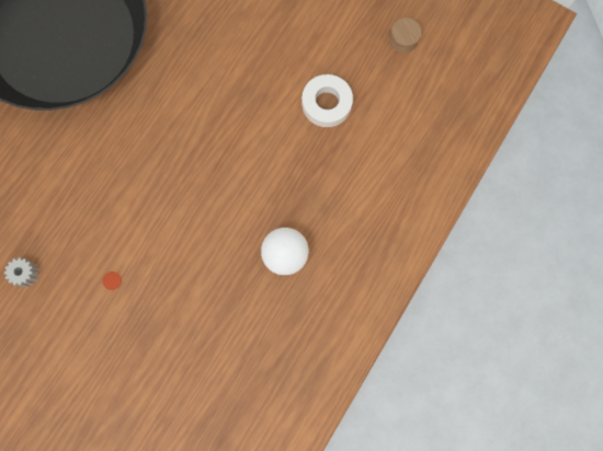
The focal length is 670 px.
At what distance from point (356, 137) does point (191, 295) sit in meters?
0.289

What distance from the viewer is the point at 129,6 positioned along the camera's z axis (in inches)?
34.87

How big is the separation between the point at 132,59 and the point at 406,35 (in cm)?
35.1

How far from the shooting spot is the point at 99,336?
0.811 meters

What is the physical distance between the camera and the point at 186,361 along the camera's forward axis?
0.805 metres

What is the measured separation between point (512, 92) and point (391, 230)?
0.248m

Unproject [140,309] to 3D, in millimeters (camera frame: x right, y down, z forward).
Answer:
(-195, 102, 817)

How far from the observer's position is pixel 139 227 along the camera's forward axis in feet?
2.748

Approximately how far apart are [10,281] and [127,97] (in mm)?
271

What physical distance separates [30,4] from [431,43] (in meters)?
0.535

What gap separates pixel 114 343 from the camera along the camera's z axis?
2.655 feet

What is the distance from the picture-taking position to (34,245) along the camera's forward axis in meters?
0.832

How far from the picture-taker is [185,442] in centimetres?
78.7

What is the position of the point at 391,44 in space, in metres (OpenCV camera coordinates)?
(0.120, -0.240, 0.882)

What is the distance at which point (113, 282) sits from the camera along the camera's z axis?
2.695 ft

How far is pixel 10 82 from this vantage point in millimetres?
870

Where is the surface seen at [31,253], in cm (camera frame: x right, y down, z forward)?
(-33.2, 3.4, 83.0)
